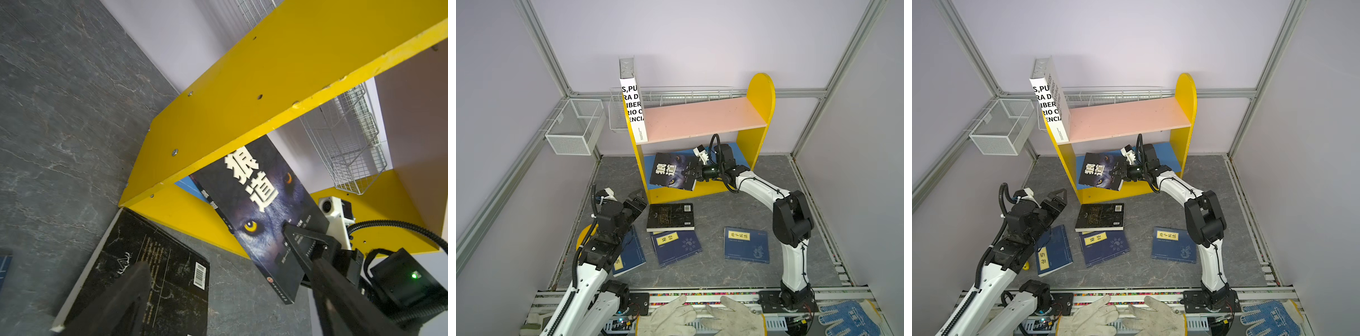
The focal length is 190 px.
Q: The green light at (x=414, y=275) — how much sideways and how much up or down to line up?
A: right by 25.5 centimetres and down by 15.1 centimetres
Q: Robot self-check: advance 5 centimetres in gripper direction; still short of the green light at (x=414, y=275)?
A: yes
